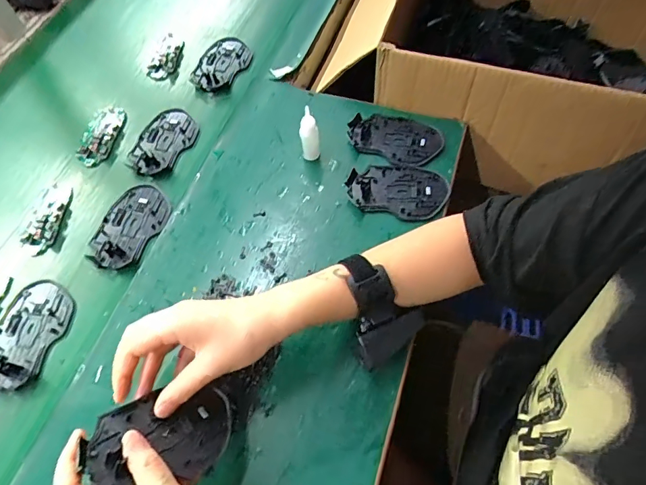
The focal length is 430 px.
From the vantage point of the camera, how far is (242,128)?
0.55 meters

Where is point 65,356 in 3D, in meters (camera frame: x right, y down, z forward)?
(-0.260, 0.115, 0.434)

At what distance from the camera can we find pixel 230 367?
1.113 ft

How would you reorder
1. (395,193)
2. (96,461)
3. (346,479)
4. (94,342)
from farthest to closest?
(395,193) > (94,342) > (346,479) > (96,461)

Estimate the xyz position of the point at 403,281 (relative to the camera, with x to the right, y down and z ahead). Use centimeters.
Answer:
(7.7, 3.7, 41.4)

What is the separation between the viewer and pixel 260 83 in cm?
60.2

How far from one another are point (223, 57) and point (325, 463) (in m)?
0.56

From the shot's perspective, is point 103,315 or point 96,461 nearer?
point 96,461

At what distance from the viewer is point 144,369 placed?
1.237ft

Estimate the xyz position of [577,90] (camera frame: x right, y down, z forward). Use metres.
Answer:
(0.287, -0.171, 0.485)

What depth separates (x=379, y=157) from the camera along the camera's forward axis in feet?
1.75

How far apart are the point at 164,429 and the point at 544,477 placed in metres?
0.28

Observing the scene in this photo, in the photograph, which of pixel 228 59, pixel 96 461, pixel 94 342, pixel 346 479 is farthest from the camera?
pixel 228 59

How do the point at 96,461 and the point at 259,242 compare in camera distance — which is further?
the point at 259,242

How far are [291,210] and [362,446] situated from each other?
26.1 centimetres

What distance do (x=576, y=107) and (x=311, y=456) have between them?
0.48 metres

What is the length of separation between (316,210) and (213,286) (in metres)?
0.15

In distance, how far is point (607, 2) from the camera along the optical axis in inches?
32.56

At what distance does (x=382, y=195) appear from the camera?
0.51 m

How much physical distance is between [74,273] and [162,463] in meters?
0.26

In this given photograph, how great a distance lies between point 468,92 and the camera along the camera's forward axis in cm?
55.0

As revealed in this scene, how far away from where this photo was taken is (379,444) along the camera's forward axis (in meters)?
0.38

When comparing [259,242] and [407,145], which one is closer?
[259,242]
